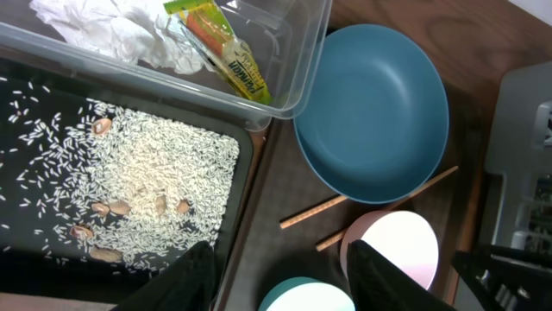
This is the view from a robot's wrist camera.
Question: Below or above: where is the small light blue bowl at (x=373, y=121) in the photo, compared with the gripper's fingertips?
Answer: above

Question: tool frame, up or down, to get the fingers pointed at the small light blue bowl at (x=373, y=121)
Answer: down

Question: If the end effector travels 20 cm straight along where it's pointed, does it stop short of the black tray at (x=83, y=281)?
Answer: no

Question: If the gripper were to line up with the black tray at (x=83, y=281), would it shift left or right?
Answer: left

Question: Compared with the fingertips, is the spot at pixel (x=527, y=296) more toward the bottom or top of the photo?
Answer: bottom

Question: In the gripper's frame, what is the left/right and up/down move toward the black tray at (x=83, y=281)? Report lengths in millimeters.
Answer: 189 mm left; 156 mm down

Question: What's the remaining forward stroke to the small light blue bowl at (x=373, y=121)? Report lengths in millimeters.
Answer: 278 mm

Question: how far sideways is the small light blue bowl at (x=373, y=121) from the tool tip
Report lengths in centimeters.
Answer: 12.4 cm right

